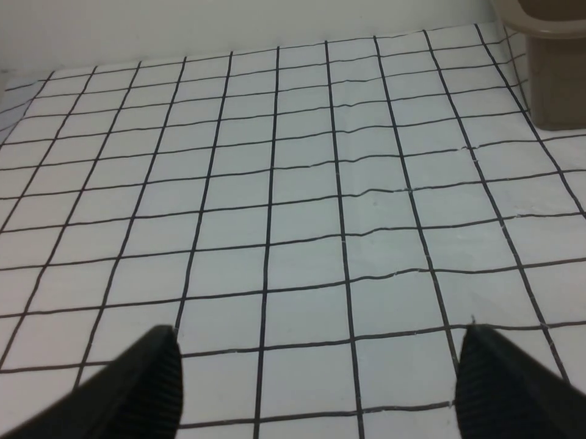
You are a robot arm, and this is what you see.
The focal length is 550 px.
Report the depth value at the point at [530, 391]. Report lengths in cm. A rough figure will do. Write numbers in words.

Nine centimetres.

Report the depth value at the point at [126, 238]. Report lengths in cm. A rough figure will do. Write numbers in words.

Thirty-seven centimetres.

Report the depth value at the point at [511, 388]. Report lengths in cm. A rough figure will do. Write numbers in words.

Nine centimetres.

